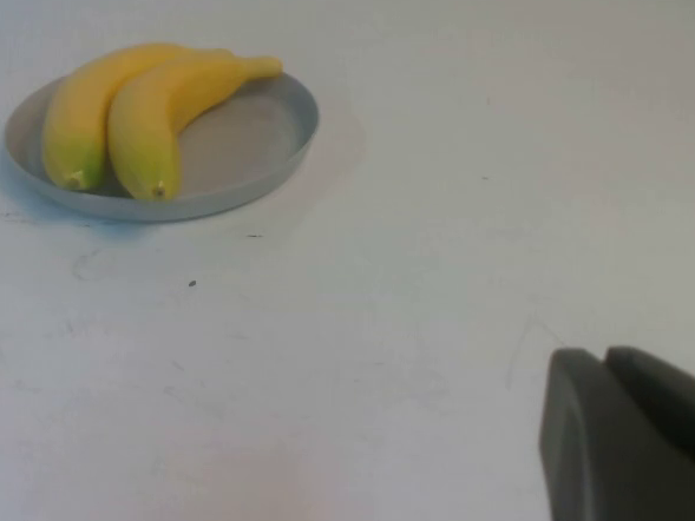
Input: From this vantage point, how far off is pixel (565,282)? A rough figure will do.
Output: 36 centimeters
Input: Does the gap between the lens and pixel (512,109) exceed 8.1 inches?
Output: Yes
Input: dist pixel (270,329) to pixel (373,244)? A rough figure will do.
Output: 8 centimeters
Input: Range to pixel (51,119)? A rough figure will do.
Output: 39 centimeters
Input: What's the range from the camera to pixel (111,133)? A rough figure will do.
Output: 38 centimeters
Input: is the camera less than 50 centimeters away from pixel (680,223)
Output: Yes
